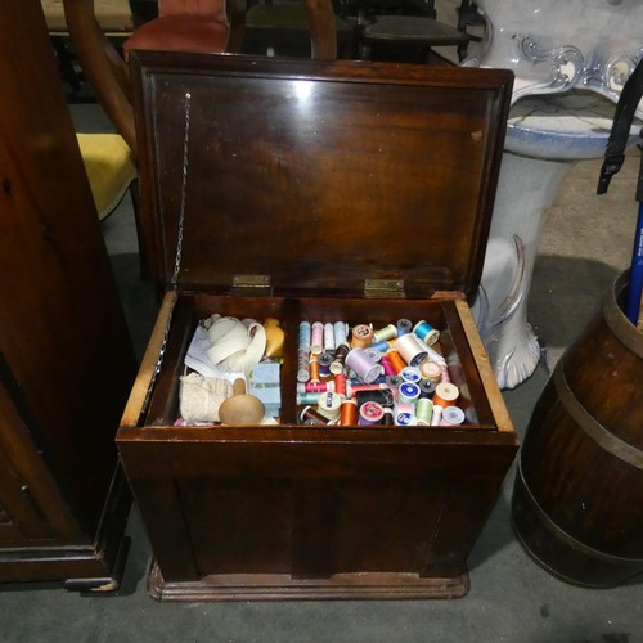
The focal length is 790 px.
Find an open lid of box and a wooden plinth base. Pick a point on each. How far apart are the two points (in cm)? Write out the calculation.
Open lid of box: at (316, 172), depth: about 100.7 cm
Wooden plinth base: at (305, 587), depth: about 107.9 cm
Gap across the image: about 55.0 cm
Depth gap = 107.9 - 100.7 = 7.2 cm
Total distance = sqrt(gap across the image^2 + depth gap^2) = sqrt(55.0^2 + 7.2^2) = 55.5 cm
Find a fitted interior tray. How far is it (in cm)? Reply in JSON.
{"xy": [327, 311], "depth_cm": 108.9}
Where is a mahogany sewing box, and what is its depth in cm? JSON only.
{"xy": [295, 256], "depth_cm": 104.9}
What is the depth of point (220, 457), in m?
0.886
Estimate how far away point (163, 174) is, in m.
0.993
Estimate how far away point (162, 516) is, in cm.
95.8
